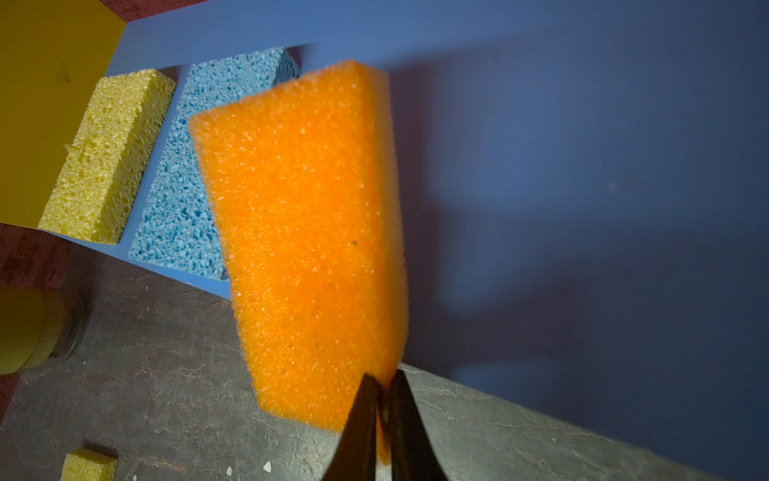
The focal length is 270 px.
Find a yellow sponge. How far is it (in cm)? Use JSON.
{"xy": [89, 204], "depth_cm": 18.1}
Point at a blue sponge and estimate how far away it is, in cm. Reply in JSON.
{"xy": [177, 239], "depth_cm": 14.1}
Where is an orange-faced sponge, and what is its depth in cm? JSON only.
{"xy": [294, 151], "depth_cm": 8.5}
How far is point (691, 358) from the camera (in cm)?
7.5
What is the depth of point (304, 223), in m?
0.087
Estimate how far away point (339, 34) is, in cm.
15.5
